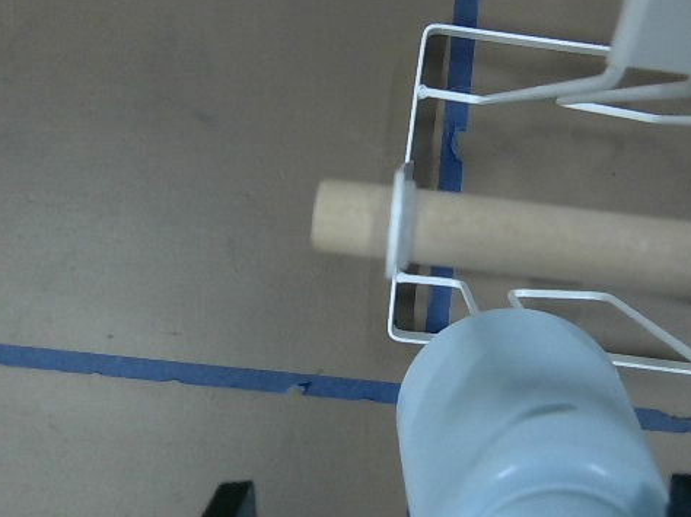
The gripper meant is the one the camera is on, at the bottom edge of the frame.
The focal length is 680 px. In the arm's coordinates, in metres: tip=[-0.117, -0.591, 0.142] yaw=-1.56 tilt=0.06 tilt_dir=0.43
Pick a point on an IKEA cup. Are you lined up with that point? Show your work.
IKEA cup: at (522, 453)
Spot straight below the gripper: (458, 492)
Gap right in the picture ≈ 0.013 m
Gap up in the picture ≈ 0.014 m
Picture right, in the arm's axes = (cos(yaw), sin(yaw)) = (cos(-1.56), sin(-1.56)) = (0.011, -1.000)
Picture up, in the arm's axes = (-sin(yaw), cos(yaw)) = (1.000, 0.011)
Move = gap right × picture right + gap up × picture up = 0.013 × (0.011, -1.000) + 0.014 × (1.000, 0.011) = (0.014, -0.013) m
New position = tip + move = (-0.117, -0.591) + (0.014, -0.013) = (-0.103, -0.604) m
Distance to move = √(0.014² + (-0.013)²) = 0.019 m
Lined up (within 0.02 m)? 0.019 < 0.02, so yes
